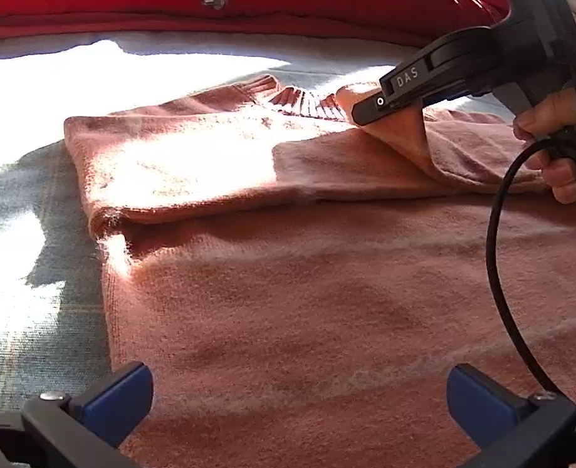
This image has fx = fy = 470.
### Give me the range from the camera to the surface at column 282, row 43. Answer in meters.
0.634 m.

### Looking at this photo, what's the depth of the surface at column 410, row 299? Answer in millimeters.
262 mm.

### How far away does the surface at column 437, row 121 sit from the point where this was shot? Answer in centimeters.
47.9 cm.

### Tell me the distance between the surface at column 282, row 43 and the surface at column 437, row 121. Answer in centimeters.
27.5 cm.

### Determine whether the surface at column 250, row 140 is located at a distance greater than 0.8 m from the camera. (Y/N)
N.

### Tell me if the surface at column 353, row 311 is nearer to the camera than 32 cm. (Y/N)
Y.

